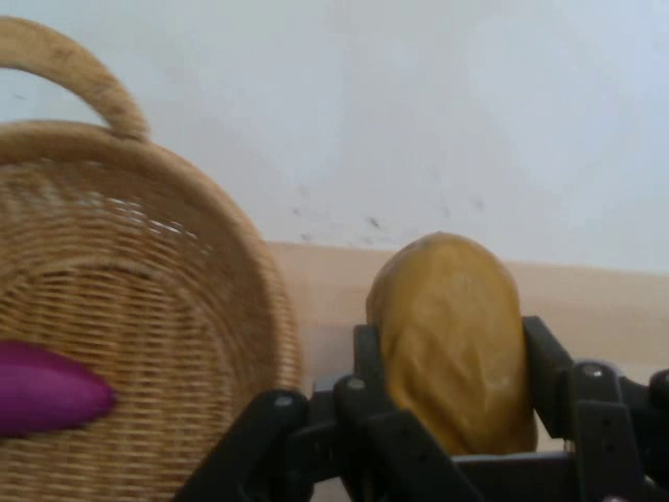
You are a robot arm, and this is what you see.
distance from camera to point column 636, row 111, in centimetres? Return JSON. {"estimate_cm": 36.9}
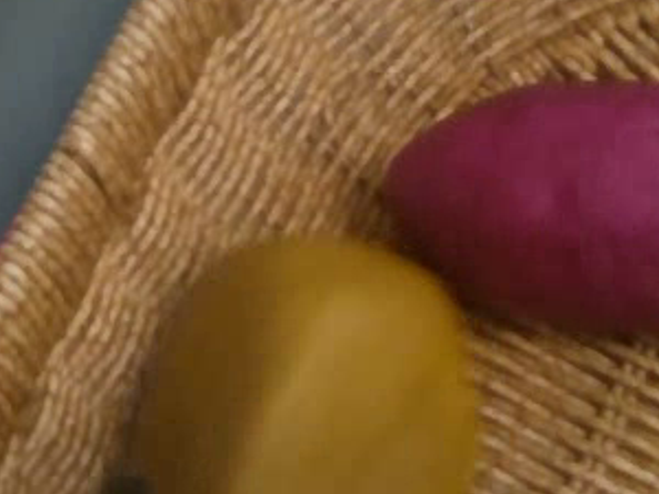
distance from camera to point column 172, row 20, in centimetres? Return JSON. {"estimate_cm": 25.1}
